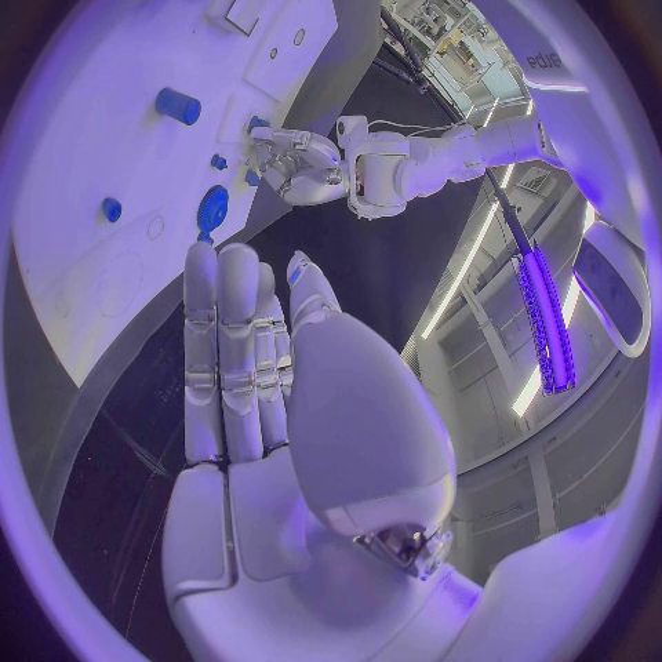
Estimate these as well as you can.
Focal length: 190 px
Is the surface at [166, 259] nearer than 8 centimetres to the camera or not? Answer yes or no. no
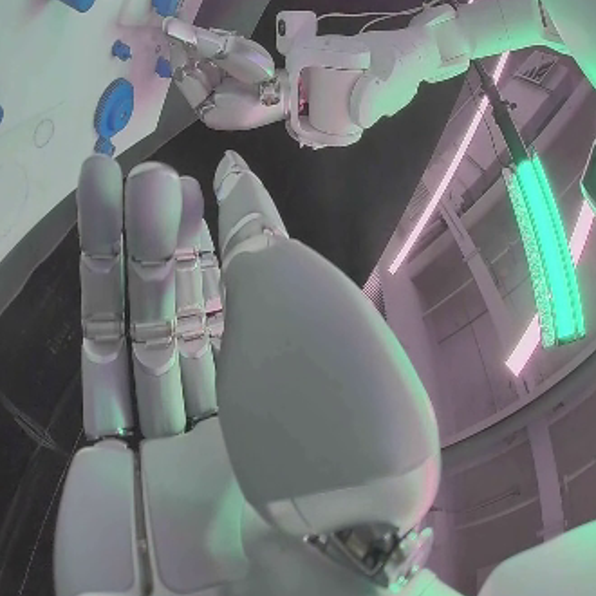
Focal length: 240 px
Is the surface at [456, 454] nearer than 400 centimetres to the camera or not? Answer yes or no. yes
